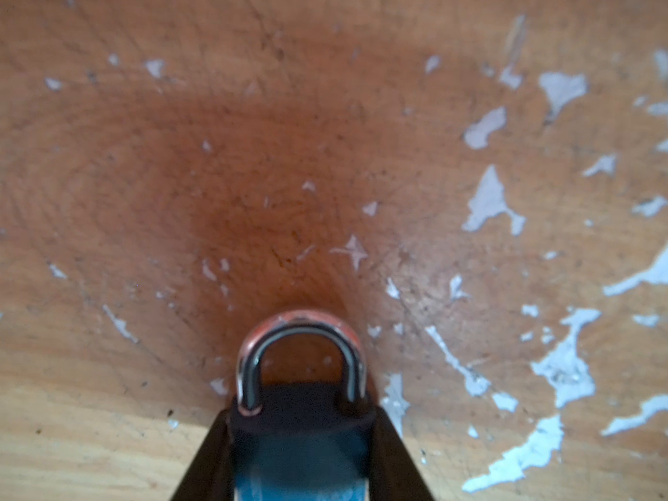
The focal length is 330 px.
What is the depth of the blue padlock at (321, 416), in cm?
8.6
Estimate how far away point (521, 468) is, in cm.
10.7
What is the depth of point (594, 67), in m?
0.063
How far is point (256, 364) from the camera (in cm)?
8.1
